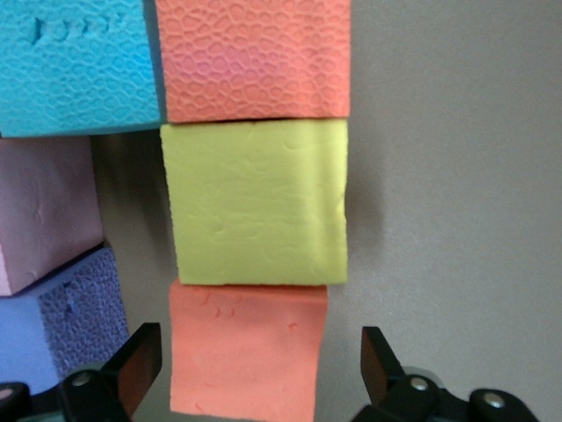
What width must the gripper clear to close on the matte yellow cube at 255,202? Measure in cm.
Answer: Roughly 5.9 cm.
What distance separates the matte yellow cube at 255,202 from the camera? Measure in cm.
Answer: Roughly 11.3 cm.
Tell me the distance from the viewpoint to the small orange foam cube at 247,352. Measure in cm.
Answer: Roughly 13.1 cm.
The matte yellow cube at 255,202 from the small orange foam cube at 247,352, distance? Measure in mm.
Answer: Roughly 60 mm.
